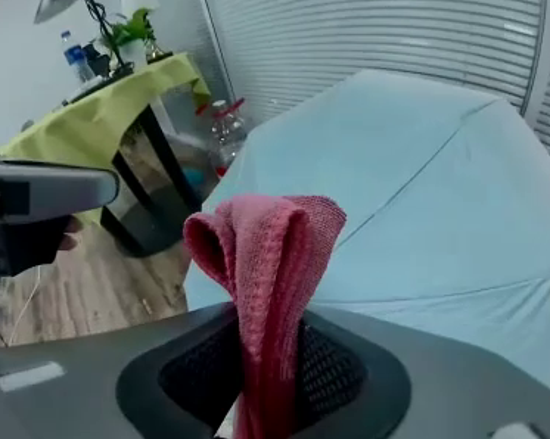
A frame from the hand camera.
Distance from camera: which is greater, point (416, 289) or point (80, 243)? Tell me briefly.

Farther: point (80, 243)

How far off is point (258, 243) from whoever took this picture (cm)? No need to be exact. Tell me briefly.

8 cm from the camera.

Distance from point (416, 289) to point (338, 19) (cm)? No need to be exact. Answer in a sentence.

I'd say 68 cm.

